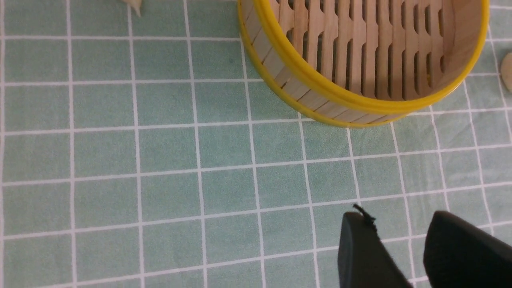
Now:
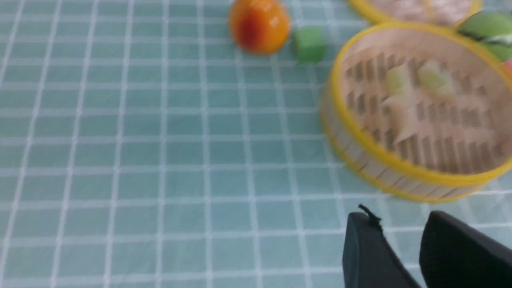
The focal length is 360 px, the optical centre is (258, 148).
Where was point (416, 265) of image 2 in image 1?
[332, 198]
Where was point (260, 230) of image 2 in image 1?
[150, 164]
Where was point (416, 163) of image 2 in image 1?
[347, 80]
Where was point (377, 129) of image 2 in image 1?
[306, 32]
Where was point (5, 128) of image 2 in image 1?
out of view
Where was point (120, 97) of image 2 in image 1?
out of view
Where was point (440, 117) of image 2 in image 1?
[384, 19]
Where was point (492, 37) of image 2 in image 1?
out of view
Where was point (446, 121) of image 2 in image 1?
[389, 23]
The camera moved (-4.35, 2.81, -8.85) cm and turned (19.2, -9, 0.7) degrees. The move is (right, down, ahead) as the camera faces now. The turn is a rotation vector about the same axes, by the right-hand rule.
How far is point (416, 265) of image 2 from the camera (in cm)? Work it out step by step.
Match in image 1: (332, 198)
Lens distortion: small
Without the rotation = (332, 198) rotated by (-19.2, 9, -0.7) degrees = (408, 337)
Shift in y = 337 - 265 = 72 px
Pixels from centre = 337 - 148 = 189 px
Depth = (focal length * move down - pixels from centre * move ahead) / shift = (360 * 2.81 - 189 * (-8.85)) / 72 = (1011.6 - (-1672.65)) / 72 = 2684.25 / 72 = 37.3 cm
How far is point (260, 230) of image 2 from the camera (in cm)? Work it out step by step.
Match in image 1: (150, 164)
Lens distortion: small
Without the rotation = (150, 164) rotated by (-19.2, 9, -0.7) degrees = (205, 290)
Shift in y = 290 - 230 = 60 px
Pixels from centre = 290 - 148 = 142 px
Depth = (focal length * move down - pixels from centre * move ahead) / shift = (360 * 2.81 - 142 * (-8.85)) / 60 = (1011.6 - (-1256.7)) / 60 = 2268.3 / 60 = 37.8 cm
